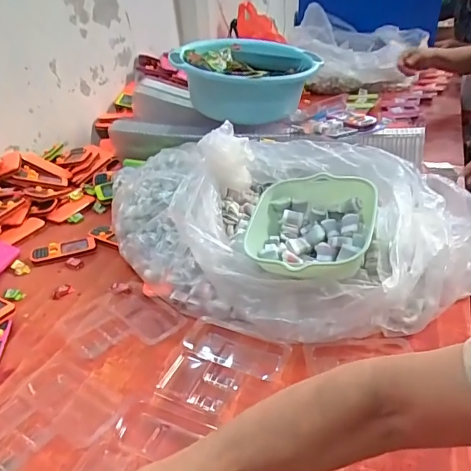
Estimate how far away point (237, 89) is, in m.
0.904
